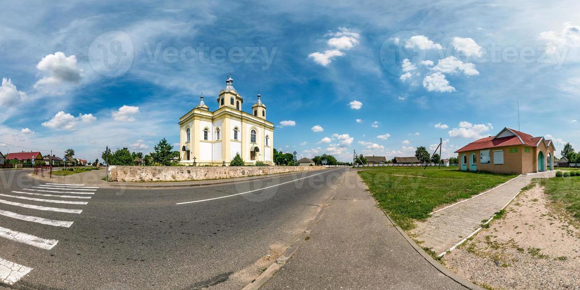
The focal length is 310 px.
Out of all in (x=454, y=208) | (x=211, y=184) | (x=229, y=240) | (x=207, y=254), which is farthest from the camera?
(x=211, y=184)

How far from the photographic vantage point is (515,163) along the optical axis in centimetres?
2839

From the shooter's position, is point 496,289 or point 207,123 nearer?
point 496,289

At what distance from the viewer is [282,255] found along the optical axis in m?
5.47

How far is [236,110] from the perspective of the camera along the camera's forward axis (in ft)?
169

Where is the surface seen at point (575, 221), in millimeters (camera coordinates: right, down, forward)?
(5475, 1619, 7737)

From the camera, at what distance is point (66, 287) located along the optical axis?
136 inches

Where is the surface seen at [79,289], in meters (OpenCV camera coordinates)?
(-2.77, 1.91, 3.44)

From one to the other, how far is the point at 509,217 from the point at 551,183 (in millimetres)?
7503

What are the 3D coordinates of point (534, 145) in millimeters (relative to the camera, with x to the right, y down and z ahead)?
(17474, 358, 28711)

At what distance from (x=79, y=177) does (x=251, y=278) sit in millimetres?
25667

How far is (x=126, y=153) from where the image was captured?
174 feet

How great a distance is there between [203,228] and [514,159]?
28.3m

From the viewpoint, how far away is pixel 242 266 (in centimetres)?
484

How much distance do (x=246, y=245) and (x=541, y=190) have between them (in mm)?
10872

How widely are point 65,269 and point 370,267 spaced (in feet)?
15.3

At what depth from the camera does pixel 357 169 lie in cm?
6572

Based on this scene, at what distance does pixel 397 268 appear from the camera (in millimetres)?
5147

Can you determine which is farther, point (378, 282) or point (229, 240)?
point (229, 240)

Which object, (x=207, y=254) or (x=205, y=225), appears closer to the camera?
(x=207, y=254)

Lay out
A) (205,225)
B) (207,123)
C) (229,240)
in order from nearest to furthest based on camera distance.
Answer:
(229,240), (205,225), (207,123)

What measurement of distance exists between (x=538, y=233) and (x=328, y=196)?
7.72 meters

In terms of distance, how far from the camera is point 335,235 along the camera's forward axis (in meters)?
7.04
